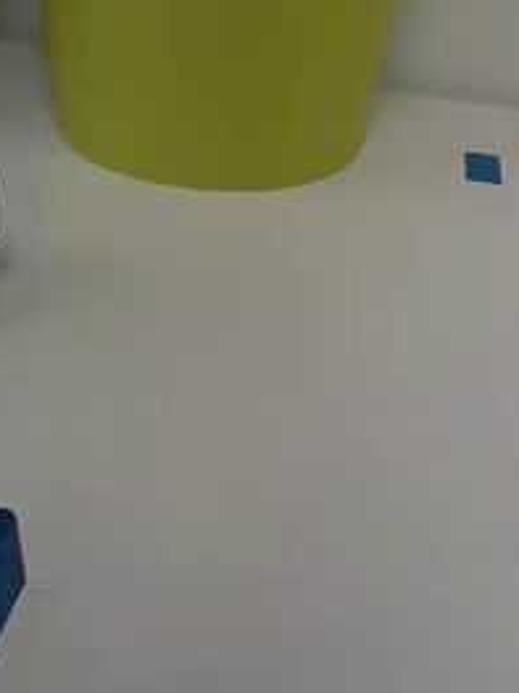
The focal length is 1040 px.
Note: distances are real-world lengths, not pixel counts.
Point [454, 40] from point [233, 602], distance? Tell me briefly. About 423 mm.
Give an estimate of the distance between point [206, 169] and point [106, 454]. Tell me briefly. That's roughly 190 mm.
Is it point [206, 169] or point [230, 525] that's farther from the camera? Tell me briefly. Looks like point [206, 169].
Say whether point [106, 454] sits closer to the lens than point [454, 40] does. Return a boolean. True
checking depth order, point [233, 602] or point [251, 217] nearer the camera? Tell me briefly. Point [233, 602] is the nearer one.
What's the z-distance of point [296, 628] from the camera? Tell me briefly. Maybe 277 mm.
